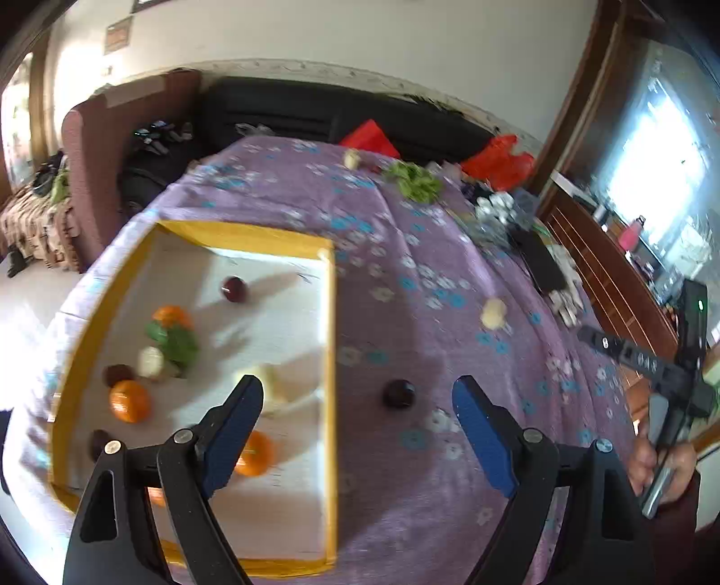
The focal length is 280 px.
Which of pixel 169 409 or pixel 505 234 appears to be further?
pixel 505 234

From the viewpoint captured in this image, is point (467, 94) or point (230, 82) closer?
point (230, 82)

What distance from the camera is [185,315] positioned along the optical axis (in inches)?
8.54

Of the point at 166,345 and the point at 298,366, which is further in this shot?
the point at 298,366

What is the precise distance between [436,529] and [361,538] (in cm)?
6.5

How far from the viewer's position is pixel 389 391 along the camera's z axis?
23.0cm

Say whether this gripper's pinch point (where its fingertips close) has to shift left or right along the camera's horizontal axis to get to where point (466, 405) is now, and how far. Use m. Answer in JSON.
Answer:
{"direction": "right", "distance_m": 0.039}

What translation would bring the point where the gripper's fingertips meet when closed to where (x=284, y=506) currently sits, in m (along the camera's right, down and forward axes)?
(-0.054, 0.115, 0.028)

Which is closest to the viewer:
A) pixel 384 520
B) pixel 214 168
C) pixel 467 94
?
pixel 384 520

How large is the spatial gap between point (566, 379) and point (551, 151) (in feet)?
5.328

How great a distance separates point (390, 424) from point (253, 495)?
13.2 centimetres

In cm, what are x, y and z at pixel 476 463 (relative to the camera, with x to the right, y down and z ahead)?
(11.2, 15.3, 21.4)

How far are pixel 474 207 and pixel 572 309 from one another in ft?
1.084

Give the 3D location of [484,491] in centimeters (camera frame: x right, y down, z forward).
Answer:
(11.8, 17.7, 19.5)

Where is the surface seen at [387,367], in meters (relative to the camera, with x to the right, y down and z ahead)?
(0.029, 0.064, 0.266)

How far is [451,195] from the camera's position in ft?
1.968

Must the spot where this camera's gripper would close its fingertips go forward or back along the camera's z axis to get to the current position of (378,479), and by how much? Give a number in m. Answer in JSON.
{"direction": "forward", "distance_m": 0.060}

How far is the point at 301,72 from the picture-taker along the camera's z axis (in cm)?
118.4

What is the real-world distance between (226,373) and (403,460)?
0.171m

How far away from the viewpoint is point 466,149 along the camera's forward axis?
4.399ft

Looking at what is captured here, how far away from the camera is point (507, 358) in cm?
31.2

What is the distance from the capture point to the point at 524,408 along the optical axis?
0.875 ft

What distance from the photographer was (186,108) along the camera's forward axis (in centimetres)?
109.0

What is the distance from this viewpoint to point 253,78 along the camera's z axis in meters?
1.119

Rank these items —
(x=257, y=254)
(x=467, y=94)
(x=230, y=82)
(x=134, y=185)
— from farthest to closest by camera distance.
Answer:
(x=467, y=94)
(x=230, y=82)
(x=134, y=185)
(x=257, y=254)

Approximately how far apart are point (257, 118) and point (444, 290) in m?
1.440

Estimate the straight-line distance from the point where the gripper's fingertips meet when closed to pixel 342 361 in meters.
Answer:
0.131
